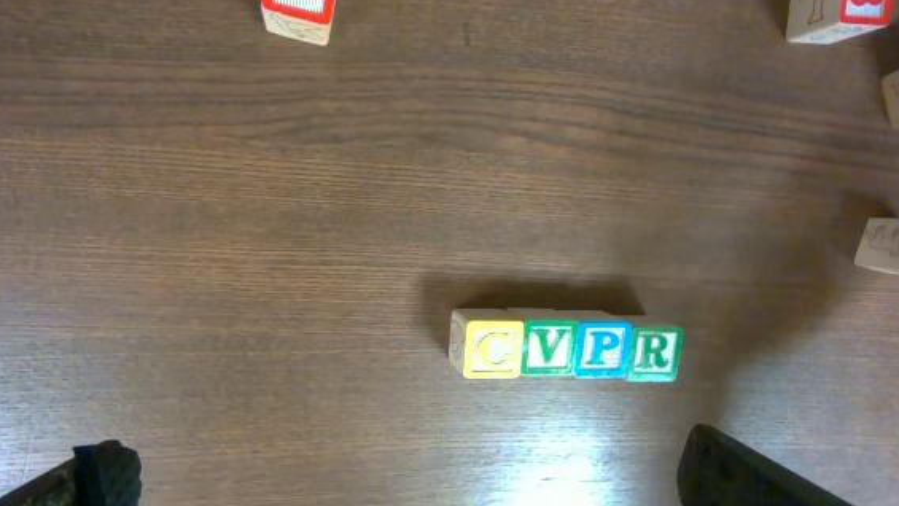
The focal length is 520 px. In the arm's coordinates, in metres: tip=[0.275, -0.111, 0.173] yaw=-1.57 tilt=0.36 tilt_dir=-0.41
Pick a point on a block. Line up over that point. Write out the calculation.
Block: pixel (309, 21)
Spot straight below the gripper: (340, 303)
Error right in the picture ≈ -0.015 m
Error up in the picture ≈ 0.131 m
Picture right, in the arm's axes = (cos(yaw), sin(yaw)) = (cos(-1.57), sin(-1.57)) = (0.001, -1.000)
Picture up, in the arm's axes = (-sin(yaw), cos(yaw)) = (1.000, 0.001)
Move = error right × picture right + error up × picture up = -0.015 × (0.001, -1.000) + 0.131 × (1.000, 0.001) = (0.131, 0.015) m
New position = tip + move = (0.275, -0.111) + (0.131, 0.015) = (0.406, -0.096) m
Distance to move = √(0.131² + 0.015²) = 0.132 m
Lined up before moving (within 0.02 m)? 0.132 ≥ 0.02, so no
